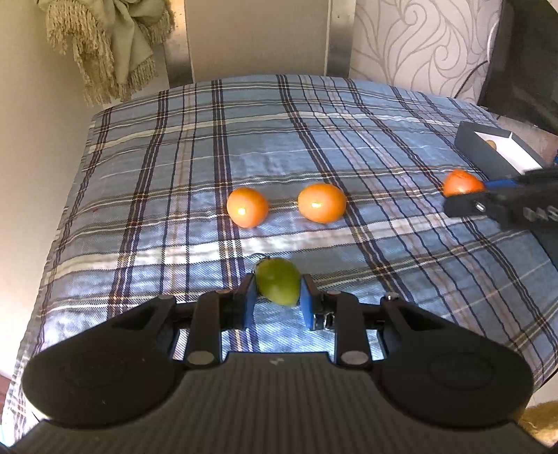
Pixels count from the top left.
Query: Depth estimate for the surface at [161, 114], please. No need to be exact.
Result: 349 mm
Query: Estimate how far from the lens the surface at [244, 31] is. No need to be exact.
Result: 418 mm
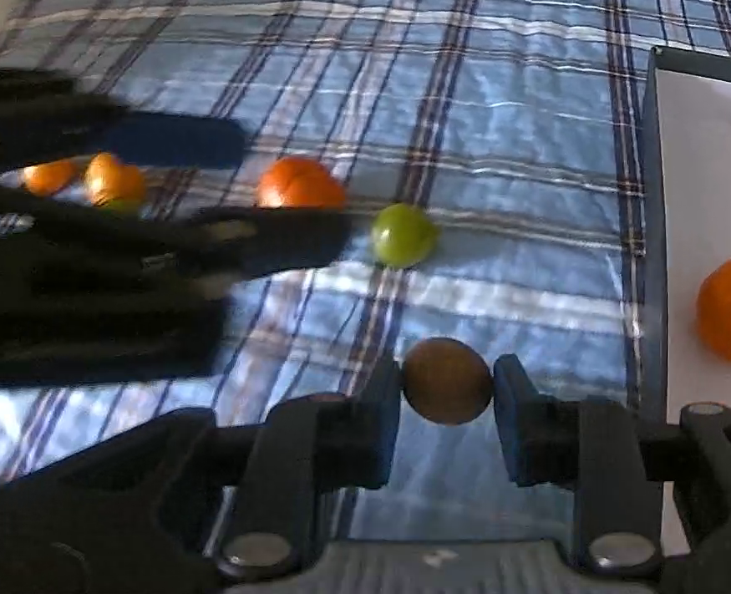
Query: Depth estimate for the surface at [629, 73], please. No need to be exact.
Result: 333 mm
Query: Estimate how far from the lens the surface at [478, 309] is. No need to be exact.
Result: 251 mm
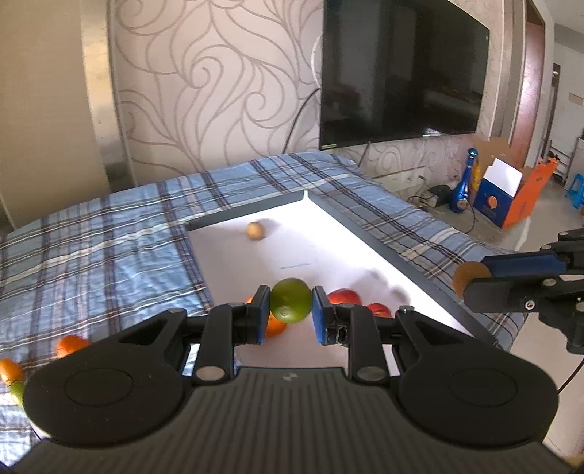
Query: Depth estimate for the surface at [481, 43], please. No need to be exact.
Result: 744 mm
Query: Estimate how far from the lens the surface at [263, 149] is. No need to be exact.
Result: 684 mm
